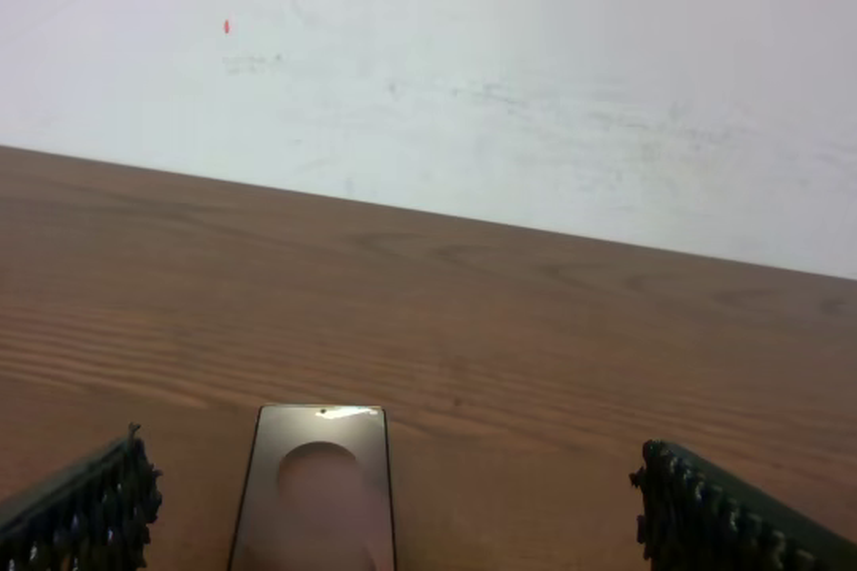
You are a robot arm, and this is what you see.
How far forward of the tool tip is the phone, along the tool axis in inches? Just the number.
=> 4
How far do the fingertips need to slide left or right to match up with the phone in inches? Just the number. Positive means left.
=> 2
